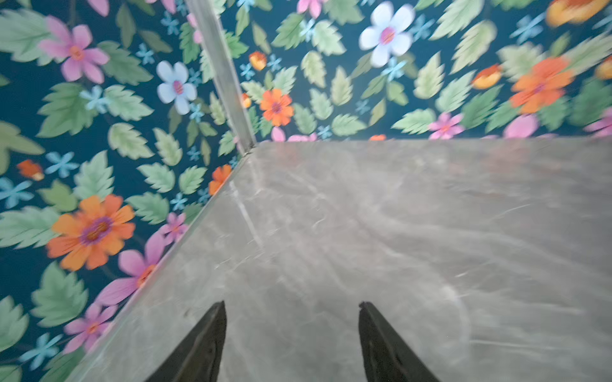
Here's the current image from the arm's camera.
- farther from camera: the spot at (96,245) than the spot at (179,49)? True or false?
- false
- So how far away from us is the spot at (223,156) in this picture? Give it in inches. Tell me briefly.
- It's about 21.1 inches away.
- I'd like to know the distance between the spot at (179,49) and the spot at (284,246). Give it in inches. Tell me briefly.
- I'd say 15.8 inches.
- Depth check: which is nearer the camera, the spot at (284,246) or the spot at (199,362)? Tell me briefly.
- The spot at (199,362).
- How far is the spot at (412,15) from me, looking through this camera? Give it in inches. Tell me briefly.
- It's roughly 14.0 inches from the lens.
- Are the camera and the spot at (219,63) separated by more than 29 inches? True or false?
- false
- Distance from the spot at (199,362) to the spot at (96,245)? Give it in inches. Tell me briefly.
- approx 14.2 inches
